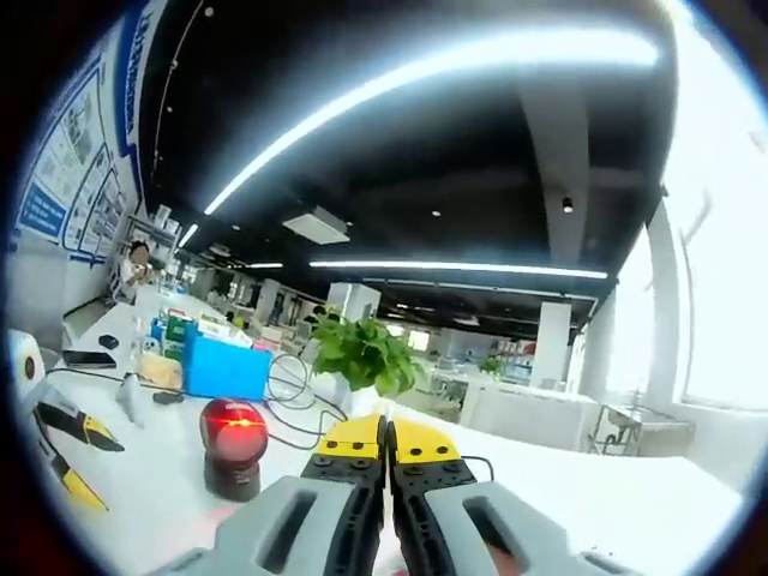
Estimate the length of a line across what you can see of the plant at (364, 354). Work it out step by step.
Actual size ≈ 31.6 cm
Edge pixels: (317, 345), (421, 365)
Apparent size = √((421 - 317)² + (365 - 345)²) = 106 px
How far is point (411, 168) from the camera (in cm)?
245.0
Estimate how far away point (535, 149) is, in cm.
164.2
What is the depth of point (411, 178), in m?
2.60
